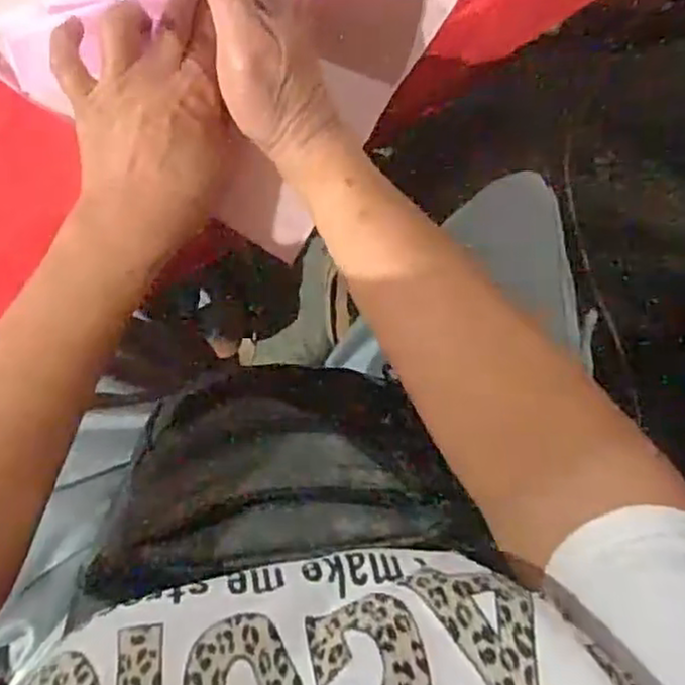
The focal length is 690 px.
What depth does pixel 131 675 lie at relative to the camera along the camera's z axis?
0.251 m

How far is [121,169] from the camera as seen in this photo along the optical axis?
0.311 meters

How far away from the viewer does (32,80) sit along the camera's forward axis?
1.130ft

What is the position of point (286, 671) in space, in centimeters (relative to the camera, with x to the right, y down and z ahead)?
(-2.3, 11.4, 27.5)

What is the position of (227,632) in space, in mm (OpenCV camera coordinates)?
(-44, 102, 275)

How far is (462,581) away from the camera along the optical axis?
0.934 ft

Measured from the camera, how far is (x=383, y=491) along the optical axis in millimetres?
358

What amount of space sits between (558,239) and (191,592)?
329 mm

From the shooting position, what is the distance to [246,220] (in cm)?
38.1

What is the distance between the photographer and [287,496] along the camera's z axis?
35.5cm

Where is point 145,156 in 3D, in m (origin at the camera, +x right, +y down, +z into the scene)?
(-0.095, -0.090, 0.311)

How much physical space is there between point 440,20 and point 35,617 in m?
0.411

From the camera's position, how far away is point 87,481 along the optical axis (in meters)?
0.432

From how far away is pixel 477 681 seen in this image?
25.3 cm
